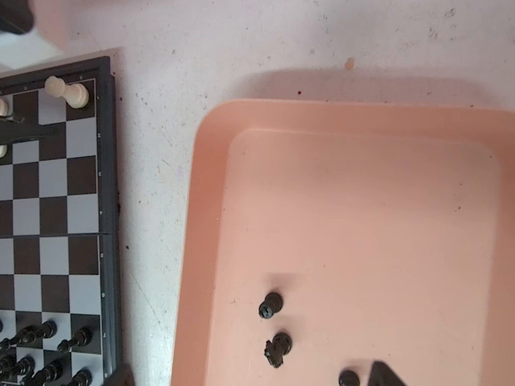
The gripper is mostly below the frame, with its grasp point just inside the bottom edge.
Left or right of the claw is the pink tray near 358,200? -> right
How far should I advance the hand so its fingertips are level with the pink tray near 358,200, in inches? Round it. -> 5 in
